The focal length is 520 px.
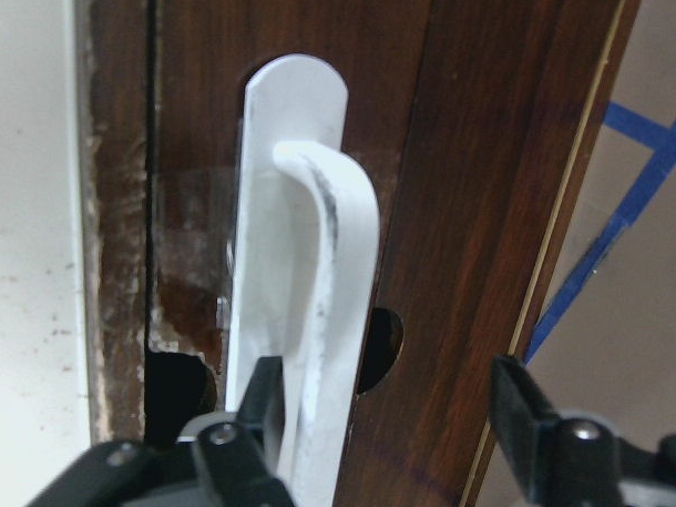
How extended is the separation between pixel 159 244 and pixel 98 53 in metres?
0.045

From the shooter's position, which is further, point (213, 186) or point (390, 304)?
point (390, 304)

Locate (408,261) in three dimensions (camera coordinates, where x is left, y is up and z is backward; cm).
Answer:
(-2.6, -0.3, -18.8)

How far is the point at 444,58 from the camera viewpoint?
0.160 m

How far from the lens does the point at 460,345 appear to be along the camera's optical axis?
231 mm

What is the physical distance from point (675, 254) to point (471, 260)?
83 mm

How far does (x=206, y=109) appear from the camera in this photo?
122mm

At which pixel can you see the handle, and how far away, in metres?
(318,307), 0.125 metres

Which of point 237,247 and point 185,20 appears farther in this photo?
point 237,247

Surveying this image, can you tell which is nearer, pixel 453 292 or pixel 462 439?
pixel 453 292

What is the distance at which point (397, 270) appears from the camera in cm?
18.6

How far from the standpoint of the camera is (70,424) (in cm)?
14.2

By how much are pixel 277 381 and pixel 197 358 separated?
35 millimetres

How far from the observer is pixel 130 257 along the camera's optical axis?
0.126 m

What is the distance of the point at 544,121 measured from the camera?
0.665ft

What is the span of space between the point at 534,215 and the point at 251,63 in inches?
5.87

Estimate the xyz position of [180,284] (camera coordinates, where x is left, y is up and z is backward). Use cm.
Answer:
(4.1, -0.8, -13.7)

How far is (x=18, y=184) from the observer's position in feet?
0.368
